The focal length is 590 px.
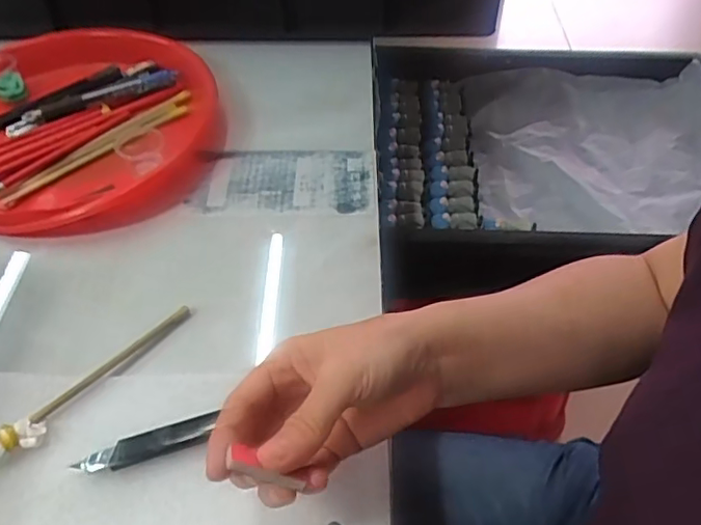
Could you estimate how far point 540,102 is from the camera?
896mm

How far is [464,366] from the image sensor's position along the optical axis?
31.4 cm

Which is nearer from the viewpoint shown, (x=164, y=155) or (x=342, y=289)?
(x=342, y=289)

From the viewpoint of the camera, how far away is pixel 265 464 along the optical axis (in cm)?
25.9

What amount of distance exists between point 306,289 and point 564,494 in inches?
11.22

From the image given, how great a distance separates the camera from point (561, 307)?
34.2cm

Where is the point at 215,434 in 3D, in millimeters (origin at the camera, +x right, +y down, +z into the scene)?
(-62, 79, 274)

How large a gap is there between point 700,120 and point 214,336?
796 millimetres

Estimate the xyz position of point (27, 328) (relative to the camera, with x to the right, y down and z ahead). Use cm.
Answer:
(-21.7, 4.4, 40.6)

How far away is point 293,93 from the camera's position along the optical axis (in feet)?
1.860

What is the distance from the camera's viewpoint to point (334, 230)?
0.458m

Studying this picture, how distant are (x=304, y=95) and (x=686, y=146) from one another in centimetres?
58.0

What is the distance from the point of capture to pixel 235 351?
1.282 ft

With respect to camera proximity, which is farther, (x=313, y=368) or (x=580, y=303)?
(x=580, y=303)

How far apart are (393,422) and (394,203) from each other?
0.464m

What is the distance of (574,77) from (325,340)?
2.625 feet

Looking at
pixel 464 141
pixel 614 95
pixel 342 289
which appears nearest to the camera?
pixel 342 289

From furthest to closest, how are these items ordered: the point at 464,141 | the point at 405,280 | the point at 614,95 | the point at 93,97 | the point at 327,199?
the point at 614,95
the point at 464,141
the point at 405,280
the point at 93,97
the point at 327,199

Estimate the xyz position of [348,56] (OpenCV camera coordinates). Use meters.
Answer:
(-0.002, -0.221, 0.626)

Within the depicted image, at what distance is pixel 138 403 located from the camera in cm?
35.8

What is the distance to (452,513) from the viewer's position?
0.514 meters

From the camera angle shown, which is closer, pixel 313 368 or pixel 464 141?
pixel 313 368

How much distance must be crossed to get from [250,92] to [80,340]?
11.07 inches
